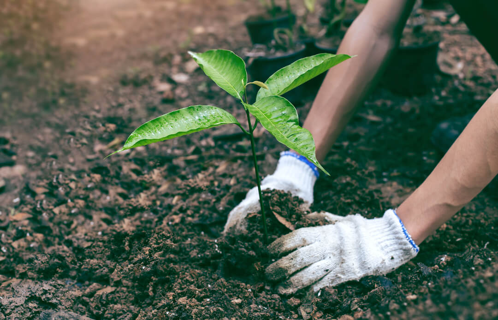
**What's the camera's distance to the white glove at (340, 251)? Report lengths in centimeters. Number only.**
71.4

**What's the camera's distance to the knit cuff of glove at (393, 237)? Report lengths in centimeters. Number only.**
70.2

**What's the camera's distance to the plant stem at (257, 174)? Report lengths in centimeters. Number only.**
65.0

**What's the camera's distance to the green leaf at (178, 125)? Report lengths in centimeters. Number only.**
57.7

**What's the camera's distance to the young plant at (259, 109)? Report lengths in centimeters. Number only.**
57.9

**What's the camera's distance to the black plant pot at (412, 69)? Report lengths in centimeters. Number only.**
116.0

